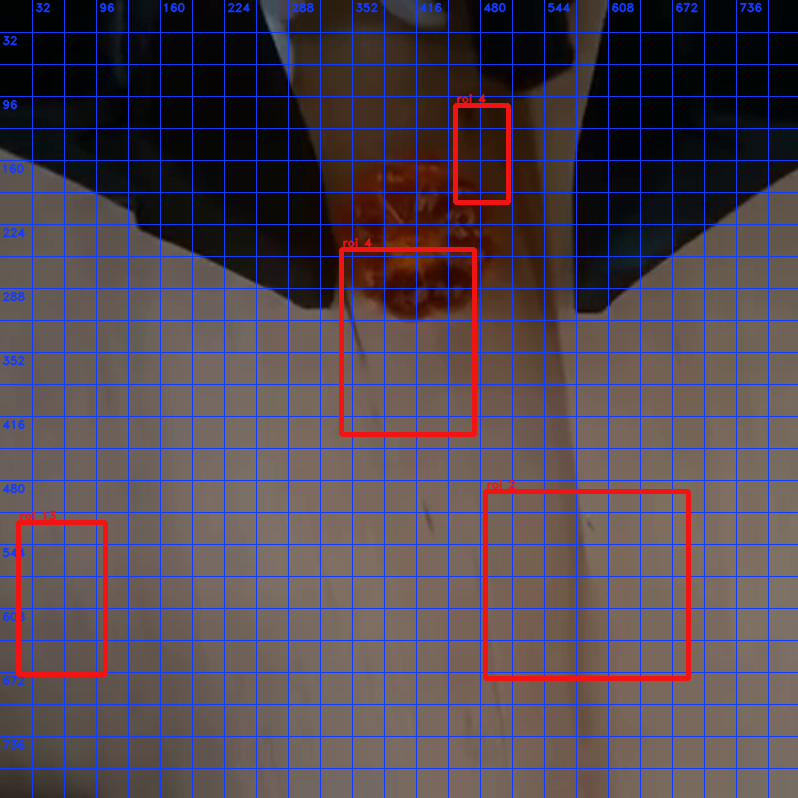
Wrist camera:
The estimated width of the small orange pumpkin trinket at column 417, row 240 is 2.2 cm.
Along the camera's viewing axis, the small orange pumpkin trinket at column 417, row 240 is 10.1 cm out.
